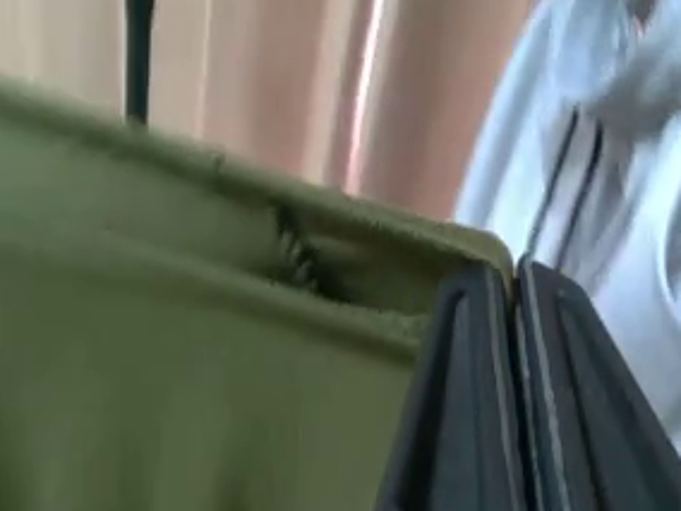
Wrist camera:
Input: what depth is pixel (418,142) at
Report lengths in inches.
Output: 32.9
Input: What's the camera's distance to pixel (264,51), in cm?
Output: 101.7
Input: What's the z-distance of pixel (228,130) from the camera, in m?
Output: 1.081
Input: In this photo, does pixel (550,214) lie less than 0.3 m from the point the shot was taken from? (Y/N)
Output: N
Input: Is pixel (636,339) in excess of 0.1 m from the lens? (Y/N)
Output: Y
